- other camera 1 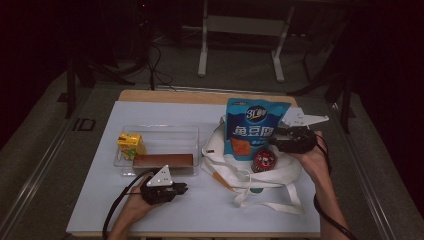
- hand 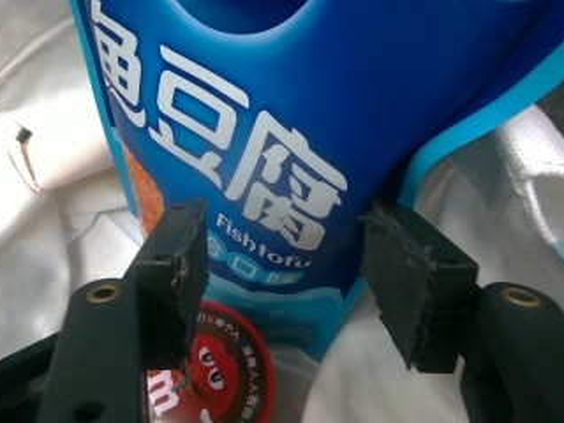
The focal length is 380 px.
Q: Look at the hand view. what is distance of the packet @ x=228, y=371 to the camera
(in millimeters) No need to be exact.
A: In camera coordinates, the packet @ x=228, y=371 has a depth of 142 mm.
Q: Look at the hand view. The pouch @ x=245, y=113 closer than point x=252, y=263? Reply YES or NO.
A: YES.
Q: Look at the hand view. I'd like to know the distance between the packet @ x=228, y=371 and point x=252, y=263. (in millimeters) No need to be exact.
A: The packet @ x=228, y=371 and point x=252, y=263 are 41 mm apart.
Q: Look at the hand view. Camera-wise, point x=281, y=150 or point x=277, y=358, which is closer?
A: In the comparison between point x=281, y=150 and point x=277, y=358, the closer to the camera is point x=281, y=150.
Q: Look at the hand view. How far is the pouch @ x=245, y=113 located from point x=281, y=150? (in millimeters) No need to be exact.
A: Measured in 3D, the distance from the pouch @ x=245, y=113 to point x=281, y=150 is 14 mm.
